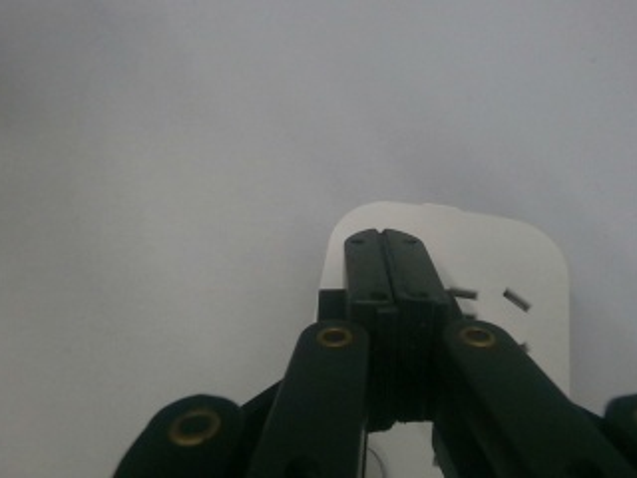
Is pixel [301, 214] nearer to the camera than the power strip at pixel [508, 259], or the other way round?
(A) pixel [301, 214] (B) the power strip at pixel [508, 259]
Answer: B
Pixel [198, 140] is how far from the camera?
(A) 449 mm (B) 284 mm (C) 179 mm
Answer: C
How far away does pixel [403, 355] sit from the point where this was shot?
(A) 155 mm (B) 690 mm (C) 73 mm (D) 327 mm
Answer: C
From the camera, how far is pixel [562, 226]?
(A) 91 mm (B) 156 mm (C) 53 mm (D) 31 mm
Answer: B
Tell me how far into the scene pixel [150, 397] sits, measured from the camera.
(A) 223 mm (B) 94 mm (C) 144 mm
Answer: C
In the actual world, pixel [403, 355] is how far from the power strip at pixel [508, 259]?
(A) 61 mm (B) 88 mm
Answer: A
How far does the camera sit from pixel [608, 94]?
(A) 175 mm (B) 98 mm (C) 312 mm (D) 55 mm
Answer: A
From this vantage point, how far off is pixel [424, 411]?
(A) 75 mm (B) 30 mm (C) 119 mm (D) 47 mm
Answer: A
